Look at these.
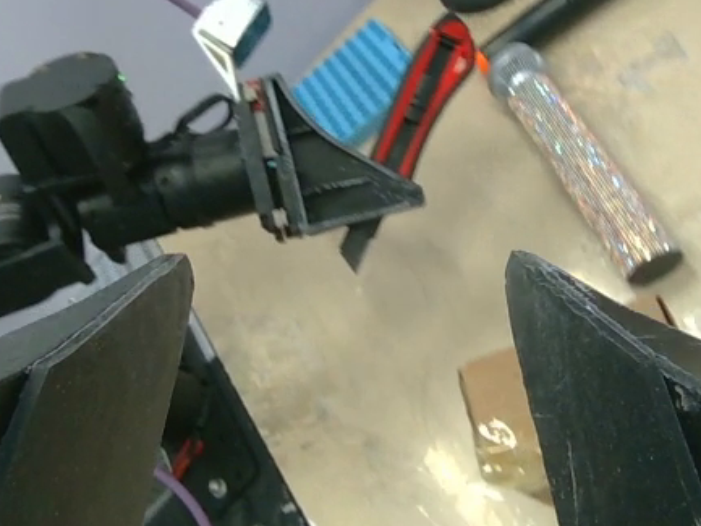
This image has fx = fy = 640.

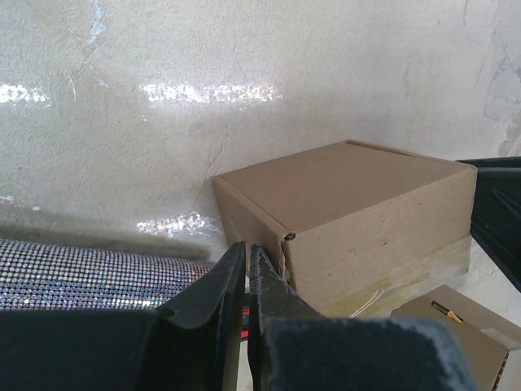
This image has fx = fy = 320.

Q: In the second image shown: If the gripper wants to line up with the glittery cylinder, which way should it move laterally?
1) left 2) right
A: 1
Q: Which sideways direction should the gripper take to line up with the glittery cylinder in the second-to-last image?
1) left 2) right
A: 2
